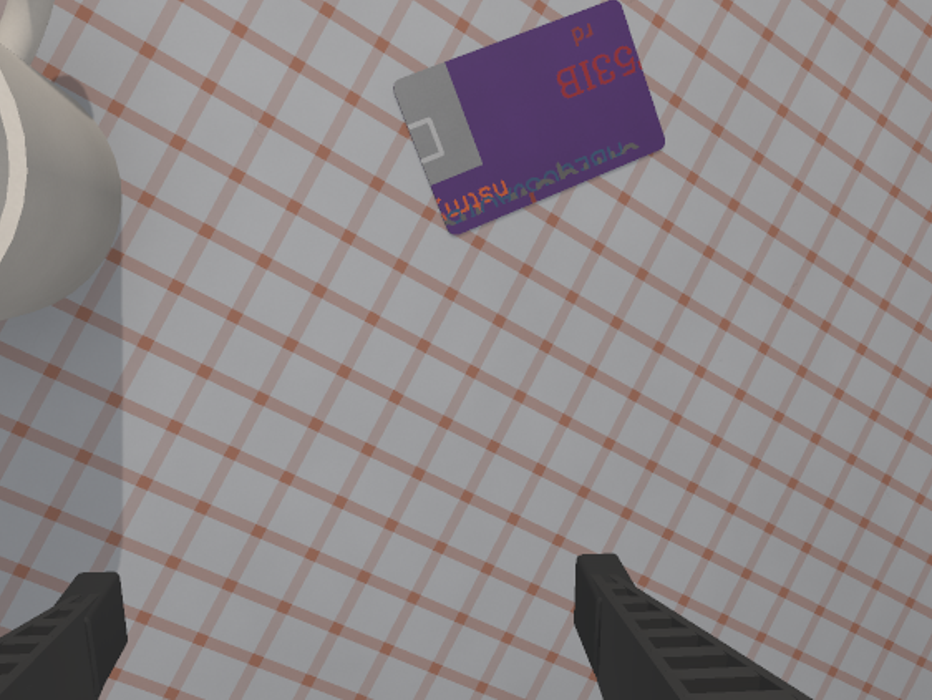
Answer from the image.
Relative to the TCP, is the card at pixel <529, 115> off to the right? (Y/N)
Y.

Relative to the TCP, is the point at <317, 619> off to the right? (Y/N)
N.

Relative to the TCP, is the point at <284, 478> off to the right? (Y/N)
N.

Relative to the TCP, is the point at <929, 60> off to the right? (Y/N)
Y.

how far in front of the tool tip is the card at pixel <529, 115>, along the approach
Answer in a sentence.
The gripper's remaining advance to be level with the card at pixel <529, 115> is 107 millimetres.

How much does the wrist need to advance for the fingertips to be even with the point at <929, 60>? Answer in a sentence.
Along the tool axis, the point at <929, 60> sits beyond the tool tip by 140 millimetres.

